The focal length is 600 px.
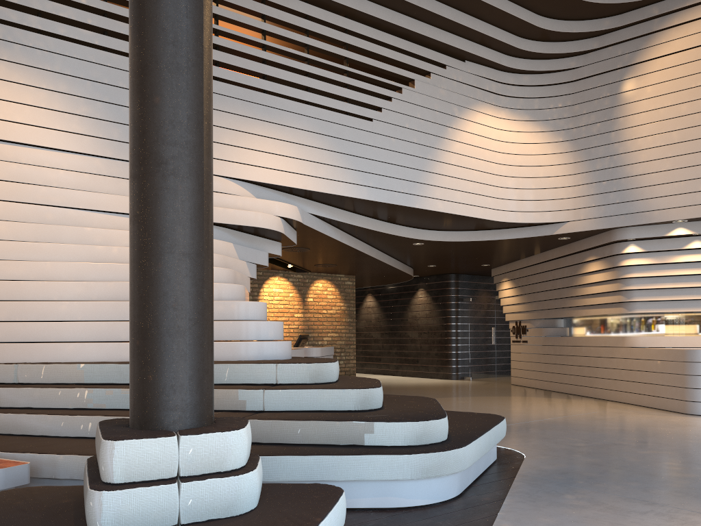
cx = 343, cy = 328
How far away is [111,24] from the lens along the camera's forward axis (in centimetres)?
595

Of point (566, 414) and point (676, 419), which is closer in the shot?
point (676, 419)

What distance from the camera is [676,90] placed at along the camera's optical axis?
8423 millimetres

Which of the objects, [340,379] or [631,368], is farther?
[631,368]

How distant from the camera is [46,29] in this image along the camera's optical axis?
5599 millimetres

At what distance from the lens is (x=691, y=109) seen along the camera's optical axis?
8.30 meters

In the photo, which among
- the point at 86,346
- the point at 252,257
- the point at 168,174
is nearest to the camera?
the point at 168,174

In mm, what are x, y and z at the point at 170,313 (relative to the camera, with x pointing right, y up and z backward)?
(-749, 65, -2619)

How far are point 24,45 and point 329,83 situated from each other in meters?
3.52

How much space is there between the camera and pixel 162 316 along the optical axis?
2.61 meters

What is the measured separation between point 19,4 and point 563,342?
9.90 metres

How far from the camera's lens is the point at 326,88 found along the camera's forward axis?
294 inches

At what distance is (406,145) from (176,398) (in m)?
6.48

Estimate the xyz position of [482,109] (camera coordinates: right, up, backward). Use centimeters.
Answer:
(211, 333, -917)

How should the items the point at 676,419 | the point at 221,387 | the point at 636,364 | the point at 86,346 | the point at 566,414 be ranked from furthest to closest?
1. the point at 636,364
2. the point at 566,414
3. the point at 676,419
4. the point at 86,346
5. the point at 221,387

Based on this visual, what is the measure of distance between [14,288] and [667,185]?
826 centimetres

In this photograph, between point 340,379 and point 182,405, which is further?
point 340,379

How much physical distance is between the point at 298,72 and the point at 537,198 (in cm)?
432

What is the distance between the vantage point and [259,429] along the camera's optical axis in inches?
163

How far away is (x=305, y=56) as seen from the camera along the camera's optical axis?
288 inches

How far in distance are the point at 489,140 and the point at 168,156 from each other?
7.60 meters

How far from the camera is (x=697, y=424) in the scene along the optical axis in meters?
7.38

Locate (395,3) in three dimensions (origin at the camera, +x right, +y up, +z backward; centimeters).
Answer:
(67, 419, -780)
